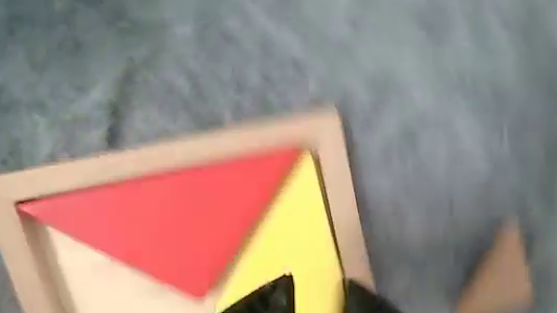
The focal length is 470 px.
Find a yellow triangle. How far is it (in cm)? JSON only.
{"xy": [291, 242], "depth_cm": 17.5}
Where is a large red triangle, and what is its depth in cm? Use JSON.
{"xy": [177, 225], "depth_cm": 16.5}
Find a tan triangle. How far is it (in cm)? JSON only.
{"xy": [498, 291], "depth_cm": 19.5}
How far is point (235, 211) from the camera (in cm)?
16.7
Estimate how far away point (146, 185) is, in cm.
16.2
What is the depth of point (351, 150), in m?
0.18
